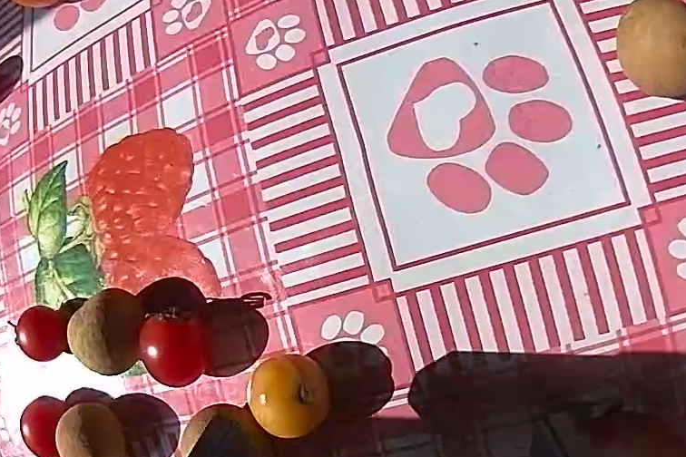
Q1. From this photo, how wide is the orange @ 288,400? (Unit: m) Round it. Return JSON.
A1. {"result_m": 0.02}

